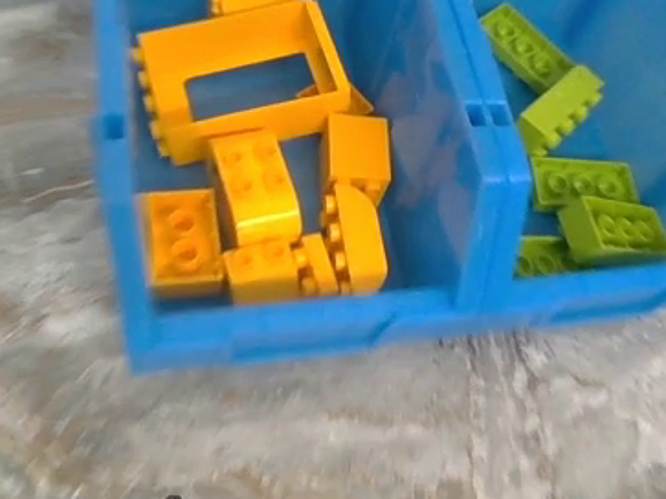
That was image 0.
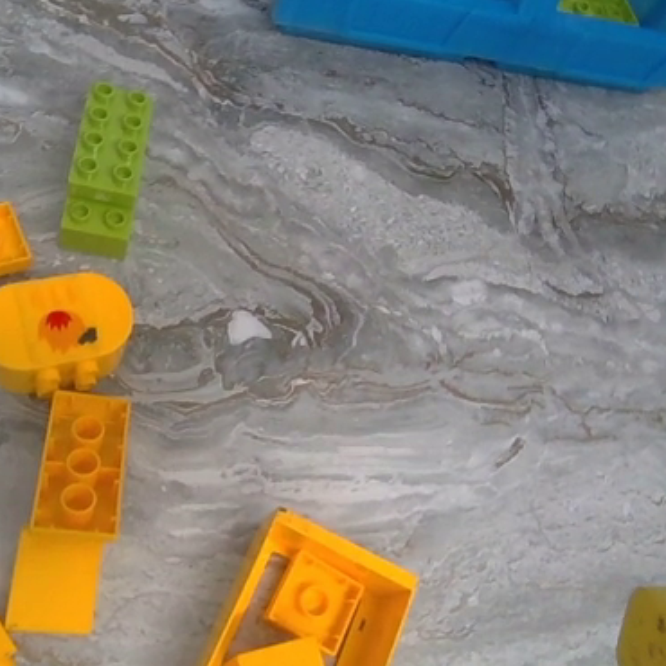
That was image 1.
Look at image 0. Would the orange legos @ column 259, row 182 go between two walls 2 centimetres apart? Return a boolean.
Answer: False
